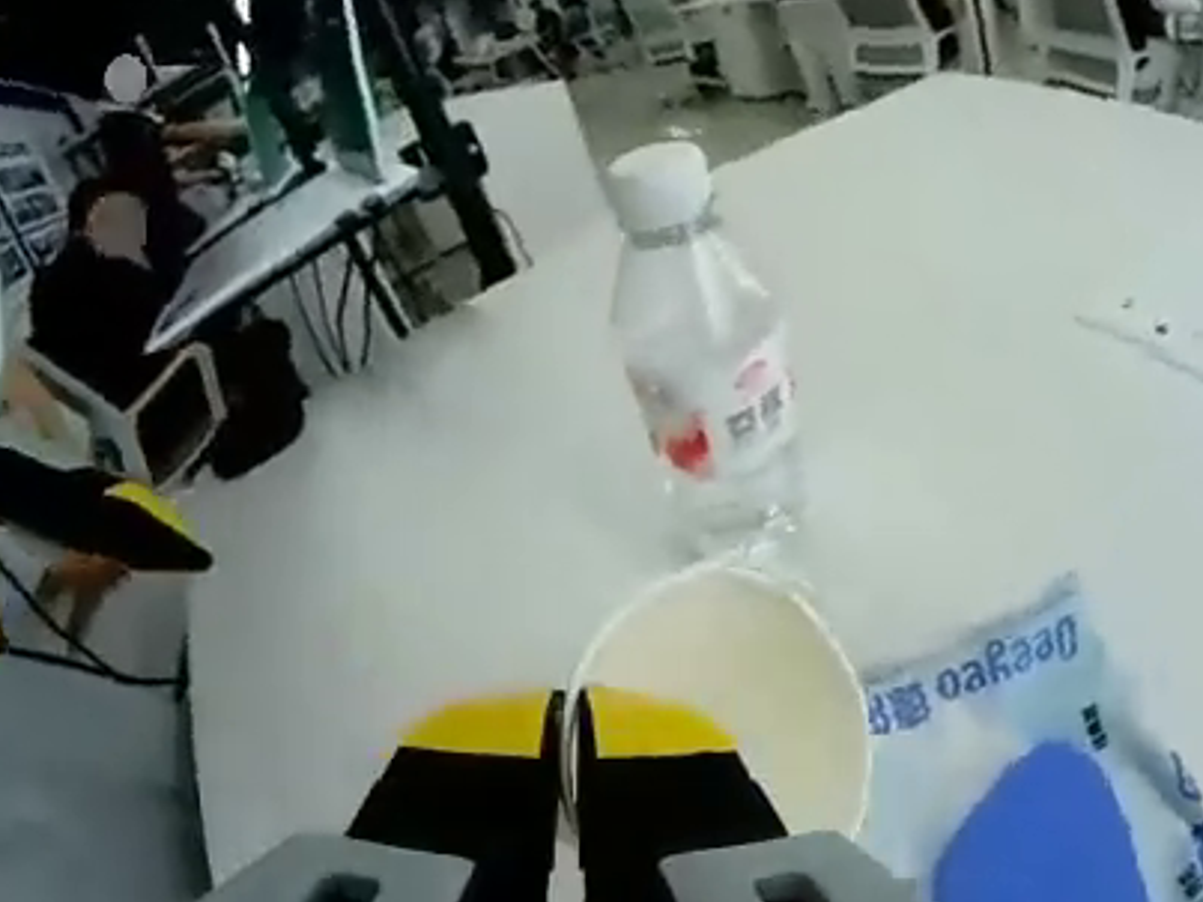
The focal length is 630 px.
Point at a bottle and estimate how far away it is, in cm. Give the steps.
Pixel: (702, 383)
Edge pixels: (626, 368), (780, 312)
Size in the image = √((780 - 626)² + (368 - 312)²) = 164 px
Physical size ≈ 5.6 cm
Distance = focal length × physical size / size in the image = 630 × 5.6 / 164 = 21.5 cm
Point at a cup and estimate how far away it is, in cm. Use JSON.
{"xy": [717, 691], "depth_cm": 11.9}
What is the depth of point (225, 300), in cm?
43.8
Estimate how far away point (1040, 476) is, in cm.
23.5
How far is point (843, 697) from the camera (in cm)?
11.9
